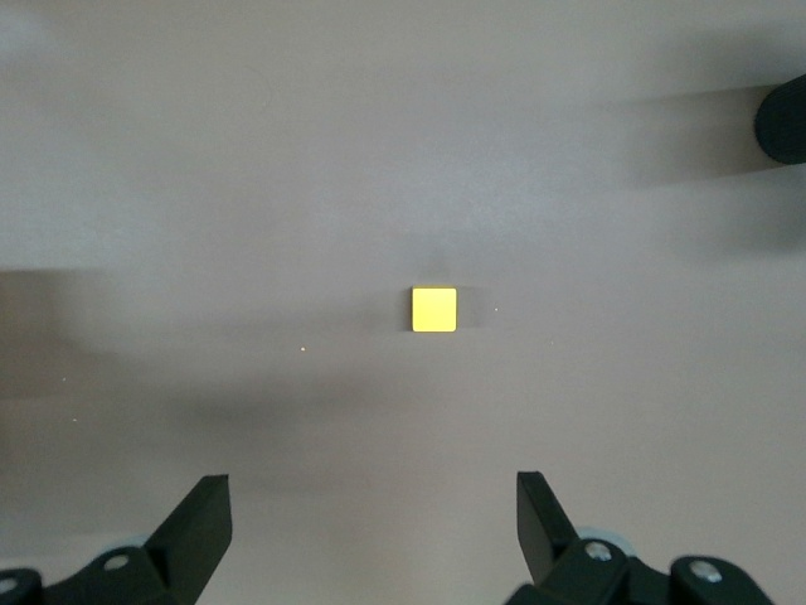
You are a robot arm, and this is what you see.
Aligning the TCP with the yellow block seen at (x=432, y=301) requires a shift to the right.
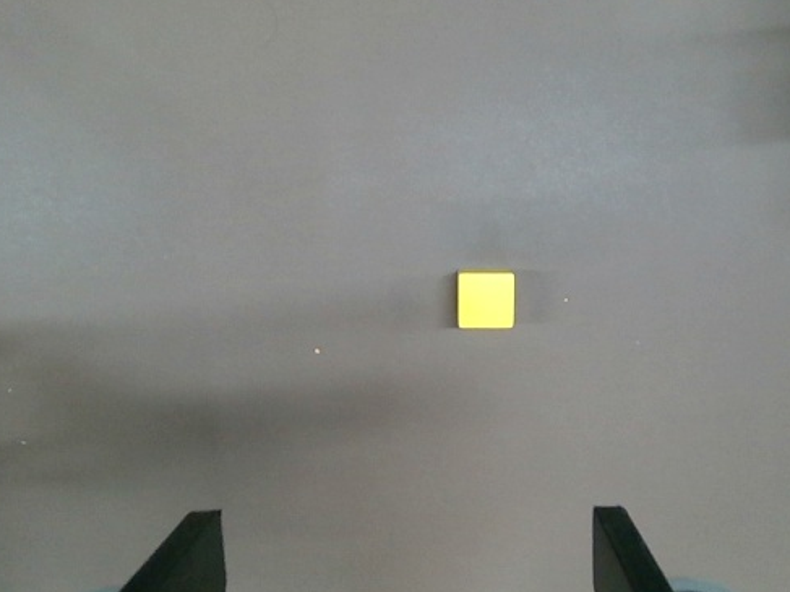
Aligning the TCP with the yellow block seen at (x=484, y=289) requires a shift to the right.
